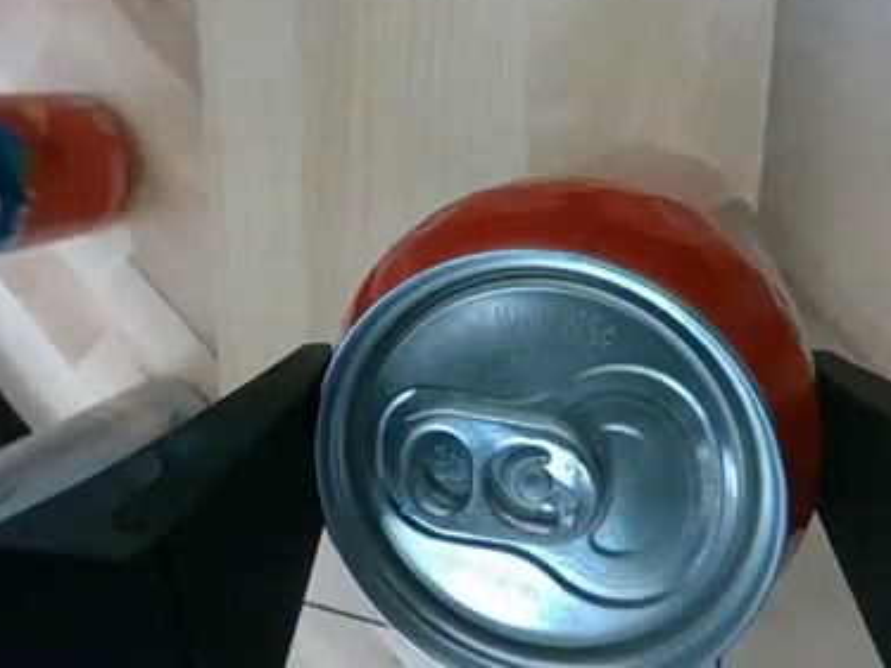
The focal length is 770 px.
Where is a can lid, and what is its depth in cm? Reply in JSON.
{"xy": [552, 481], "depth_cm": 8.4}
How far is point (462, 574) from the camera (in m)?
0.090
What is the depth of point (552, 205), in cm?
8.8
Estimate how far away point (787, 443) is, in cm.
7.9
